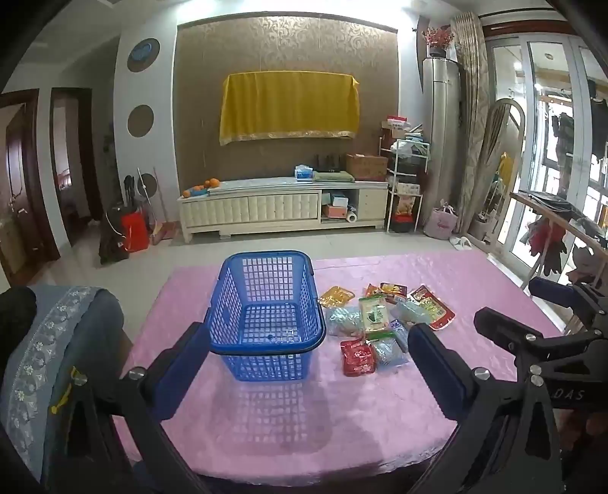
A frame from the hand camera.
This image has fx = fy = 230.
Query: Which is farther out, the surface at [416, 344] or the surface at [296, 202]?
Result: The surface at [296, 202].
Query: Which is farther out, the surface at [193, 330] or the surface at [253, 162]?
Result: The surface at [253, 162].
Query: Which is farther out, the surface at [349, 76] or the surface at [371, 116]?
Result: The surface at [371, 116].
